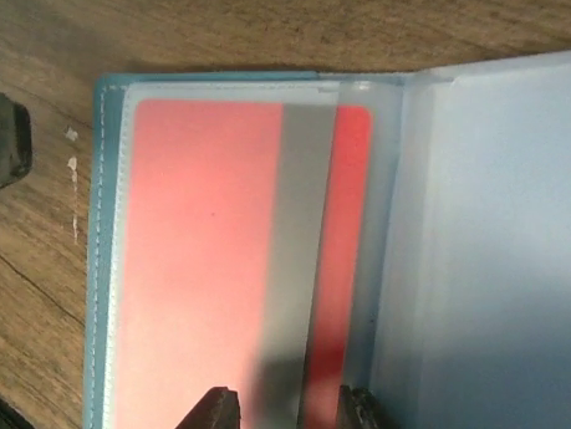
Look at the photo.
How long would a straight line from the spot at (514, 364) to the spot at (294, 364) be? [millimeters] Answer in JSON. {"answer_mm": 40}
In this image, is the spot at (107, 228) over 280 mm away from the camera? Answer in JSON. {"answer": false}
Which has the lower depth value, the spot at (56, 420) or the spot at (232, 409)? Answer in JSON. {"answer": "spot at (232, 409)"}
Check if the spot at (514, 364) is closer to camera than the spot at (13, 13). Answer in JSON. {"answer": true}
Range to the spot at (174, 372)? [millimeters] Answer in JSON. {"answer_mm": 106}
